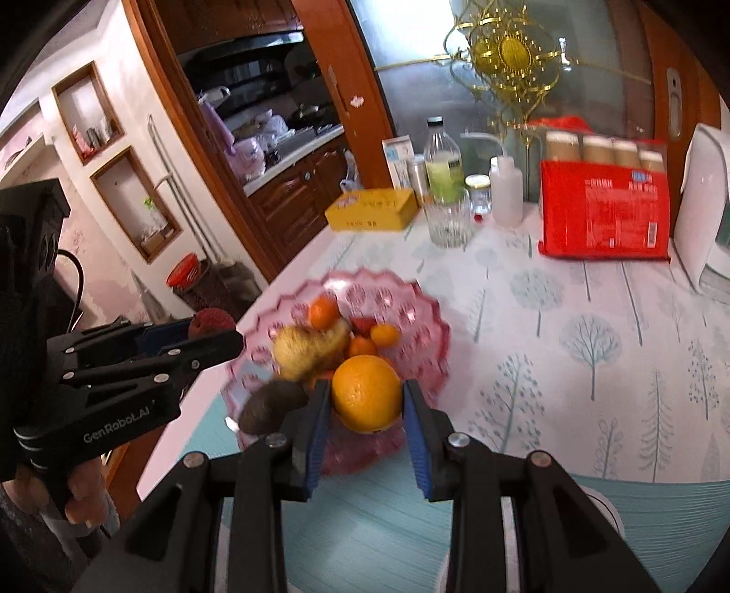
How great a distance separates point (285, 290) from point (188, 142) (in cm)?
90.2

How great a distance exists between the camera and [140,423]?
7.4 centimetres

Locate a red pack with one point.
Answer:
(602, 212)

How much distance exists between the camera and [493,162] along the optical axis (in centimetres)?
44.9

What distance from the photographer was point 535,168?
449mm

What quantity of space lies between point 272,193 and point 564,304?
1371mm

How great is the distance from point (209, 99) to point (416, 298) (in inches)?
52.36

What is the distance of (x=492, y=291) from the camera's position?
0.378m

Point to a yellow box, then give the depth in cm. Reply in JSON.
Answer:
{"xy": [372, 210], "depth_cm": 53.7}

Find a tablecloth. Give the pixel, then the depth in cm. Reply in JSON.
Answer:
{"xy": [570, 329], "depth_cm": 29.7}

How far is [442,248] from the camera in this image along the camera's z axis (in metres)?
0.473

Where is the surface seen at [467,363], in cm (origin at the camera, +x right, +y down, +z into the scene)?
(12.3, 6.0, 31.9)

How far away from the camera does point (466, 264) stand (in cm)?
43.0

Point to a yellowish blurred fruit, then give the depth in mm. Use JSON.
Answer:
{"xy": [297, 349], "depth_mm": 324}

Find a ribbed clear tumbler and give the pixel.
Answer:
[450,219]

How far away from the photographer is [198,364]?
0.127 metres

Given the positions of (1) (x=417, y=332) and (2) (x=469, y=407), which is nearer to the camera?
(2) (x=469, y=407)

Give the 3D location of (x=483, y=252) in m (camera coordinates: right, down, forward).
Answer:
(0.199, -0.106, 0.437)

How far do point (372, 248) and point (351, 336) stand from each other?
0.247 meters

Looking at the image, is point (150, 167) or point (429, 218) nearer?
point (429, 218)

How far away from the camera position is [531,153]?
0.433 metres

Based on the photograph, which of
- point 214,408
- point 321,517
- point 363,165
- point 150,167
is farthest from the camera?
point 150,167
